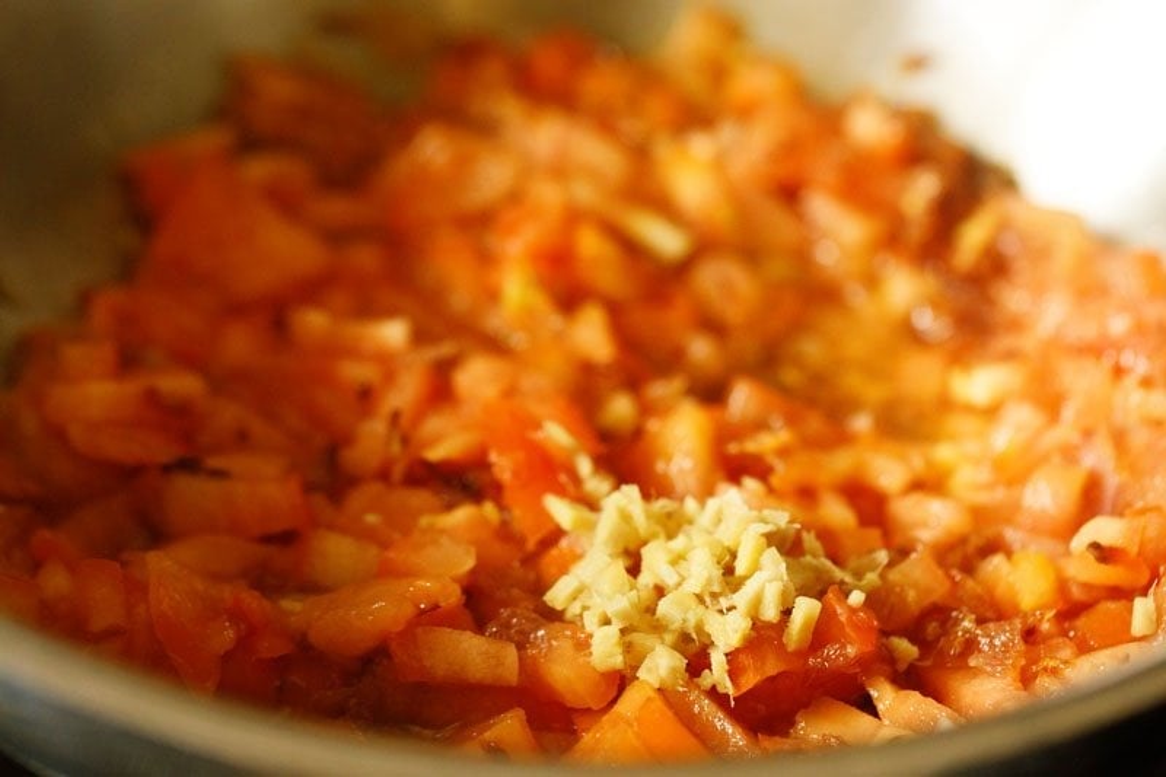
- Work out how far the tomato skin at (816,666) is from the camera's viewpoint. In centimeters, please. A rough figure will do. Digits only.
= 21
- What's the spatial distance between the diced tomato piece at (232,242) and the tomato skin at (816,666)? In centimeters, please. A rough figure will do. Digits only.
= 11
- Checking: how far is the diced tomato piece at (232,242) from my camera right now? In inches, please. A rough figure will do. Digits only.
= 11
